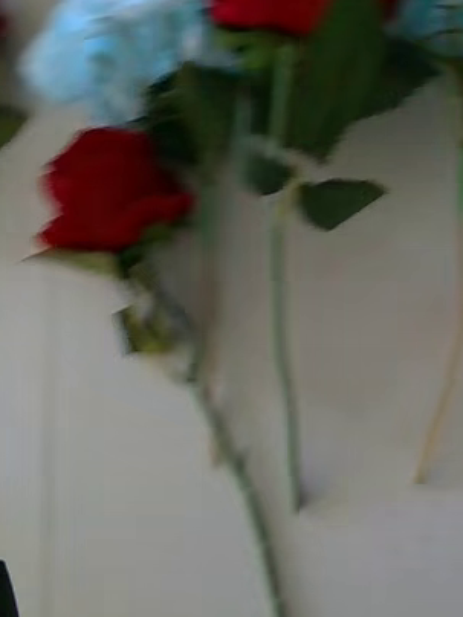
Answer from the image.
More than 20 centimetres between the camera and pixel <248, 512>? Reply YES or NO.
YES
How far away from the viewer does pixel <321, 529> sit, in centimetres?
I'd say 33.2 centimetres.
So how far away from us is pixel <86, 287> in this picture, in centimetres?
I'd say 38.9 centimetres.
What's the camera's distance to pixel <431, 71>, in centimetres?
The depth is 26.8 centimetres.
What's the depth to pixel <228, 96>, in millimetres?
The depth is 285 millimetres.
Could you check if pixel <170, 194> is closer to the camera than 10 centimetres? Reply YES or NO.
NO
